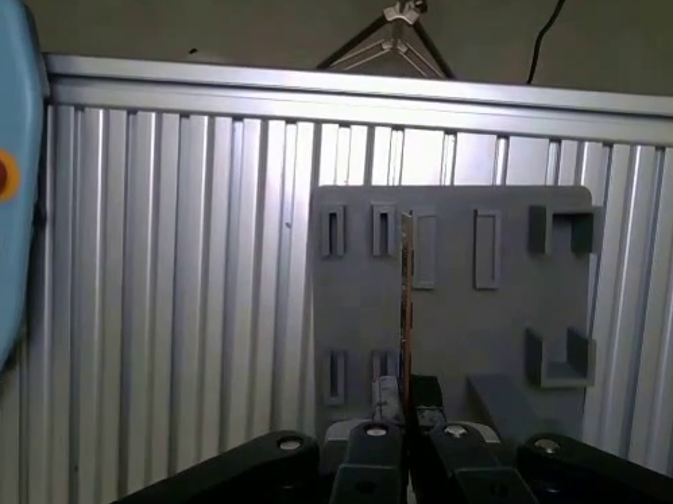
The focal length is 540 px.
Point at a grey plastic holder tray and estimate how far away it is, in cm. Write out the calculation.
Position in the image: (502, 252)
Edges: (315, 307), (587, 311)
Span in the image = sqrt((587 - 315)**2 + (311 - 307)**2) = 272 px
Real span ~ 20.5 cm
Depth = focal length * real span / span in the image = 540 * 20.5 / 272 = 40.7 cm
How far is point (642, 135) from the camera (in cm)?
39.6
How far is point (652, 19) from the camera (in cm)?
111.6
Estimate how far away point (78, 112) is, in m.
0.397
